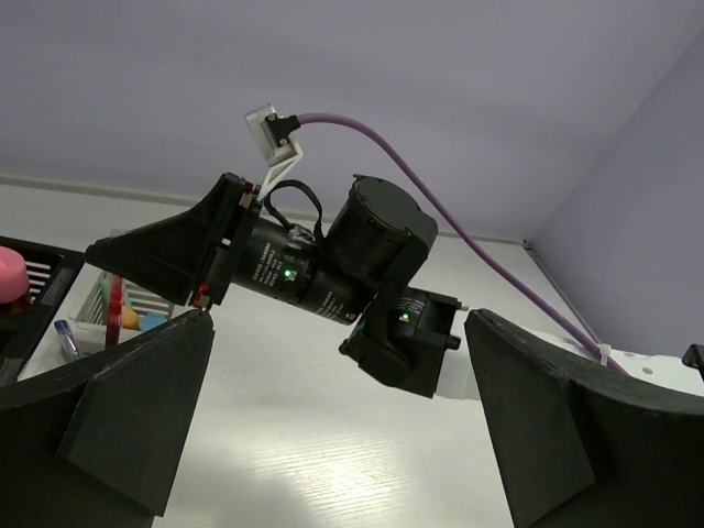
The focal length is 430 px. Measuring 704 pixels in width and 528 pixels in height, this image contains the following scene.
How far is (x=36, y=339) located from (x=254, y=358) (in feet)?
0.830

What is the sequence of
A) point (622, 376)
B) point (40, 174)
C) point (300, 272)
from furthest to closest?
point (40, 174), point (300, 272), point (622, 376)

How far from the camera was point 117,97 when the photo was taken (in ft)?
2.045

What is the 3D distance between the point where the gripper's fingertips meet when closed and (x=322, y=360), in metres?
0.454

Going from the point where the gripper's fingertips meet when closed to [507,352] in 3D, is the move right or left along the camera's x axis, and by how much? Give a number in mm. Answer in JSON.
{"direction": "right", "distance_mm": 46}

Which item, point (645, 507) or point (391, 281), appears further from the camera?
point (391, 281)

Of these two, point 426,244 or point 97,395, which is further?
point 426,244

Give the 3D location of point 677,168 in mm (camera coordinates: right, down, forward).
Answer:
(605, -191, 801)

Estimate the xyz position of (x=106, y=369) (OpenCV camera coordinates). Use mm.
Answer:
(-54, 21, 92)

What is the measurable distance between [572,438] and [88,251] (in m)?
0.318

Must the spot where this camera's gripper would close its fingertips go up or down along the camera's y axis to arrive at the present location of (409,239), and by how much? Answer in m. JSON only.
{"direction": "up", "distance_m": 0.037}

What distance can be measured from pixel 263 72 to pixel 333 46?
0.374 feet

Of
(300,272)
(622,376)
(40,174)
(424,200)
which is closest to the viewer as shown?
(622,376)

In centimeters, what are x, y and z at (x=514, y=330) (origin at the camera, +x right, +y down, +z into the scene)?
(4.3, 1.6, 11.6)

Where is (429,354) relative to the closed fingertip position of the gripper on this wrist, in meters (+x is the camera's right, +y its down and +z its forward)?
(0.061, 0.046, 0.168)

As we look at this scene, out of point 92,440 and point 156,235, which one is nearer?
point 92,440

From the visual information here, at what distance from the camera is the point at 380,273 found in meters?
0.310

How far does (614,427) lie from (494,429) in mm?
61

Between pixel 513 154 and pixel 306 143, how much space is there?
1.437ft

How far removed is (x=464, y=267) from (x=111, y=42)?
698mm

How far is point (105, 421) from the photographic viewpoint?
0.088 m

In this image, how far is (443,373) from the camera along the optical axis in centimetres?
32.2

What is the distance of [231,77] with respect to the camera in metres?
0.646

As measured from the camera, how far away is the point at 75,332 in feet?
1.175

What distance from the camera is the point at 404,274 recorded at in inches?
12.16

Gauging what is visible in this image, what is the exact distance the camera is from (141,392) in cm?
10.2

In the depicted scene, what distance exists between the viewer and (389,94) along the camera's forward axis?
2.410ft
